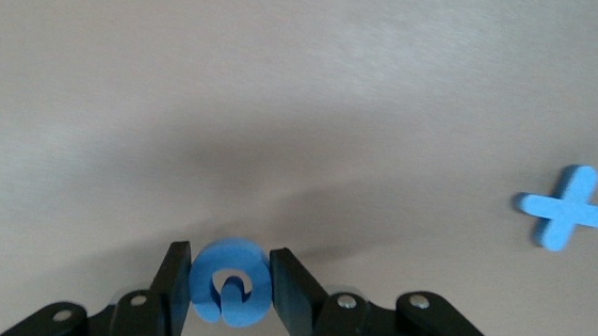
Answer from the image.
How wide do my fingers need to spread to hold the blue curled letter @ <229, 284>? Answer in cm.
2.9
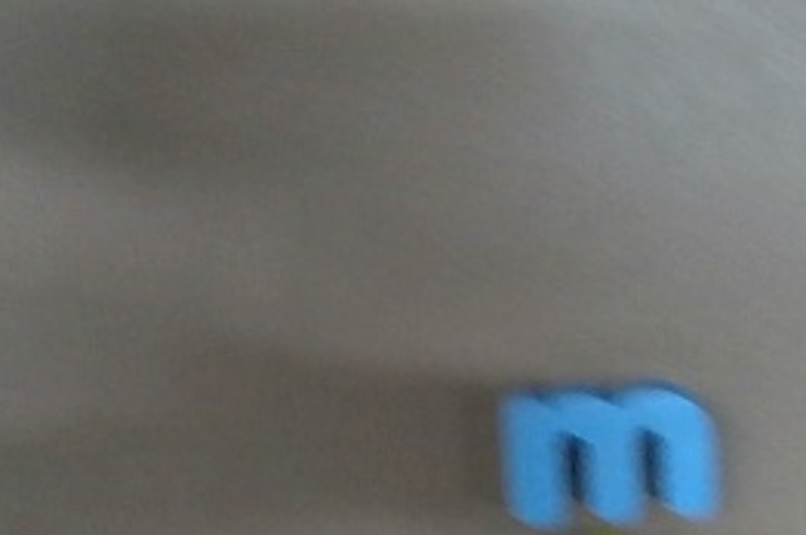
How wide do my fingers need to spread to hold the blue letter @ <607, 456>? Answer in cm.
2.5
